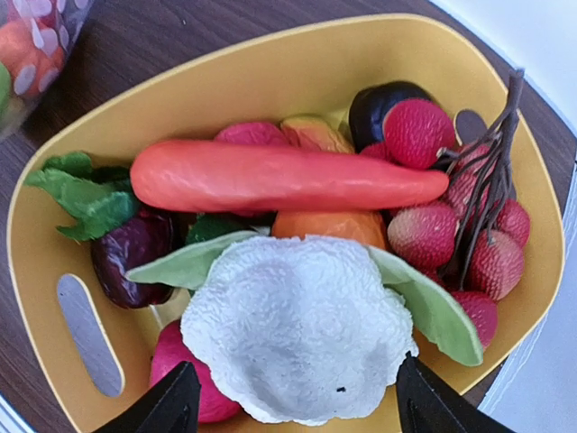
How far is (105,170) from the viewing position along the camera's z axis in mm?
165

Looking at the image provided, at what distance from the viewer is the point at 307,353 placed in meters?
0.11

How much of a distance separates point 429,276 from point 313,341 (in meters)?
0.07

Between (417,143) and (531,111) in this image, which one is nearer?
(417,143)

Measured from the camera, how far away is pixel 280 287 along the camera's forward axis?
117 mm

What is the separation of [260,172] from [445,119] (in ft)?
0.33

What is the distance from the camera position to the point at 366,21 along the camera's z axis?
0.15m

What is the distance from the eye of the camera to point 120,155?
0.17 meters

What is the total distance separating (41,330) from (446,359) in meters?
0.23

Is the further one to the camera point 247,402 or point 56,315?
point 56,315

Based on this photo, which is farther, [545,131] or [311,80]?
[545,131]

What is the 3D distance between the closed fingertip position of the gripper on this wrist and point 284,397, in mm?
25

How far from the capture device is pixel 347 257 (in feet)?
0.40

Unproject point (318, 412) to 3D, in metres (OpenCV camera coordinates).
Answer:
(0.011, 0.081, 0.107)

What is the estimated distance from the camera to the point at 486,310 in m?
0.13

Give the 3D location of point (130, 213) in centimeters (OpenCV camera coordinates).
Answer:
(-9.9, -0.1, 16.8)

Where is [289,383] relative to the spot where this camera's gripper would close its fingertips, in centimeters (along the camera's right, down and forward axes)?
(-0.3, 1.2, 1.6)

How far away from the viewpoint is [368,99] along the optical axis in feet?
0.66

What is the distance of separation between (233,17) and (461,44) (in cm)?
22.9

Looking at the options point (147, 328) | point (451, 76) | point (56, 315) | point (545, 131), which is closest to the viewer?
point (56, 315)

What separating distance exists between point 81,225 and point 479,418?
0.21 metres

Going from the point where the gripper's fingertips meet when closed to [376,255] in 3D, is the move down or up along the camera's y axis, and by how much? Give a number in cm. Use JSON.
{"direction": "up", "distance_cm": 3.7}

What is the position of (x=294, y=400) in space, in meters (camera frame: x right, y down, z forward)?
(0.001, 0.075, 0.107)

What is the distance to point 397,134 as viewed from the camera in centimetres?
14.6

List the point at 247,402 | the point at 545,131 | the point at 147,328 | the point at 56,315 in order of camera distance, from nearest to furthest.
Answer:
1. the point at 247,402
2. the point at 56,315
3. the point at 147,328
4. the point at 545,131

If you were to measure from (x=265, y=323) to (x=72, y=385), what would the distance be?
119 mm

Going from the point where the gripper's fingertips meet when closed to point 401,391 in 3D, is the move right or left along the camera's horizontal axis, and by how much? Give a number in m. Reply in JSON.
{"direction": "right", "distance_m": 0.035}
